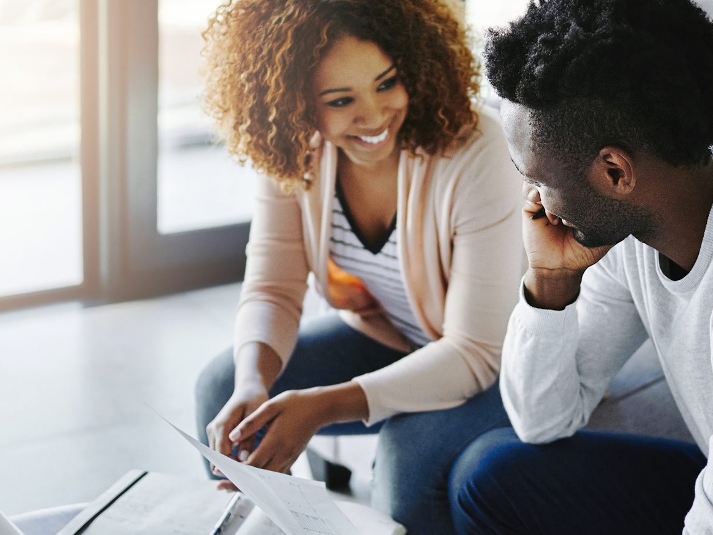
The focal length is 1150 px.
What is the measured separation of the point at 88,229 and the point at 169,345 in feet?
1.56

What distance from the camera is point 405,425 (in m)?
1.53

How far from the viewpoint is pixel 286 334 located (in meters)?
1.68

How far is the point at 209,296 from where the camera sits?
3.08 m

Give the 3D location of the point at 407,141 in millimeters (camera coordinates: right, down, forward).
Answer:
(69, -173, 1573)

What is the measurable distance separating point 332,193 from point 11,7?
1809 millimetres

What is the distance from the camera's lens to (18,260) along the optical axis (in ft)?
10.2

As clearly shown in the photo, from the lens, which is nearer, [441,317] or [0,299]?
[441,317]

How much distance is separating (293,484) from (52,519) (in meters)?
0.28

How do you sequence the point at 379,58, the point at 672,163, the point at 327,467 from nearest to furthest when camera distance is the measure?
1. the point at 672,163
2. the point at 379,58
3. the point at 327,467

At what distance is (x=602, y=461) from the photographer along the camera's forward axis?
1.36 metres

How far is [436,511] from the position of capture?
4.83 ft

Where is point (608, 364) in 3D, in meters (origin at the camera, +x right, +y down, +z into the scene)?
(0.31, 0.12, 1.40)

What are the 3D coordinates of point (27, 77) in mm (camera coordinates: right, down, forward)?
(-920, -532, 3198)

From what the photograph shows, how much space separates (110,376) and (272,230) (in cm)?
99

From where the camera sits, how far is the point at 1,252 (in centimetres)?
317

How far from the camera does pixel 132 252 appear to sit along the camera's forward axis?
303 centimetres

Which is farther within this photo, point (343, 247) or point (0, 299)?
point (0, 299)

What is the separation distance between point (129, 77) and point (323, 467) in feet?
4.21

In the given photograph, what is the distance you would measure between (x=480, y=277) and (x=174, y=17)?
167cm

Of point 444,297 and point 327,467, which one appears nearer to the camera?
point 444,297

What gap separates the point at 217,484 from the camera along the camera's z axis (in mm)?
1283

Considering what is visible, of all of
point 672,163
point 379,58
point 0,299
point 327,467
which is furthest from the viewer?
point 0,299
